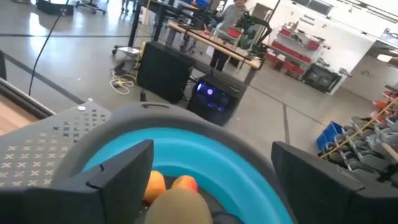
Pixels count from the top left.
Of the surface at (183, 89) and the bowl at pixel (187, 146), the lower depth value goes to the bowl at pixel (187, 146).
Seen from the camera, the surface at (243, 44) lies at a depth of 8.3 feet.
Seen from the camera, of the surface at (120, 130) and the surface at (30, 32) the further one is the surface at (30, 32).
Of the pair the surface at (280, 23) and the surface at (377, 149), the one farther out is the surface at (280, 23).
